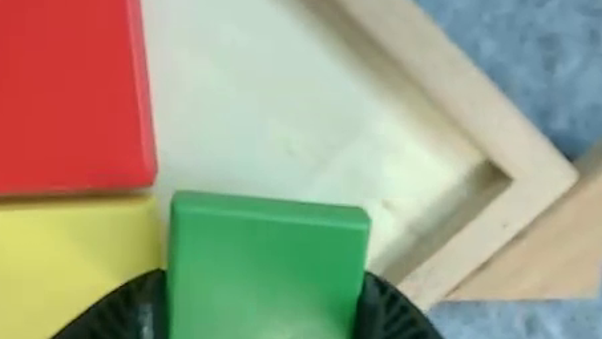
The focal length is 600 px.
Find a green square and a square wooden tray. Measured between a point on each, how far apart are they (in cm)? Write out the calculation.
Green square: at (265, 273), depth: about 10.8 cm
Square wooden tray: at (303, 80), depth: about 11.9 cm
Gap across the image: about 3.7 cm
Depth gap = 11.9 - 10.8 = 1.1 cm
Total distance = sqrt(gap across the image^2 + depth gap^2) = sqrt(3.7^2 + 1.1^2) = 3.9 cm
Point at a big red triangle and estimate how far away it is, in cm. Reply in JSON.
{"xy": [20, 97], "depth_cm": 11.2}
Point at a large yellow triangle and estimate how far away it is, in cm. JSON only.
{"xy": [17, 269], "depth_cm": 12.4}
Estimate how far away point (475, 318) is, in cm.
13.7
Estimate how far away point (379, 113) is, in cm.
12.1
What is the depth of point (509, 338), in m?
0.139
